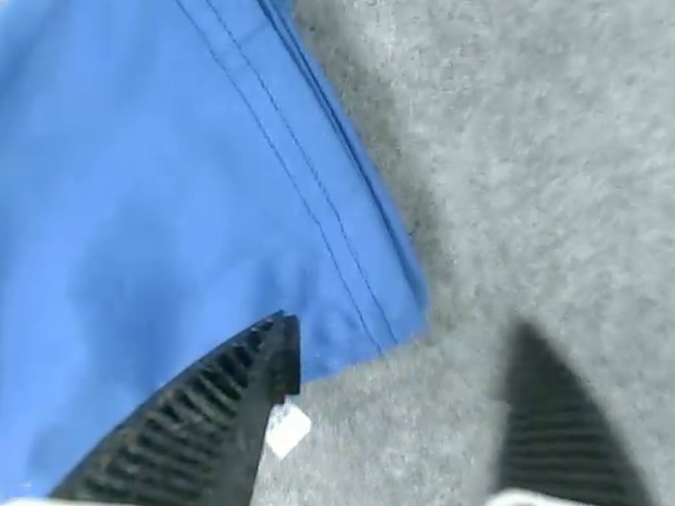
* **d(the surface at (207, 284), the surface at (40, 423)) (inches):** 2.7
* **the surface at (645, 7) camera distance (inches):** 7.5
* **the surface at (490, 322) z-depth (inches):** 8.3
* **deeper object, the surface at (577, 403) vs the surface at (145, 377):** surface at (145, 377)
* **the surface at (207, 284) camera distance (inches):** 7.3
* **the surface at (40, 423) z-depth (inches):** 7.4
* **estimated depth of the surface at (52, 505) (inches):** 3.0
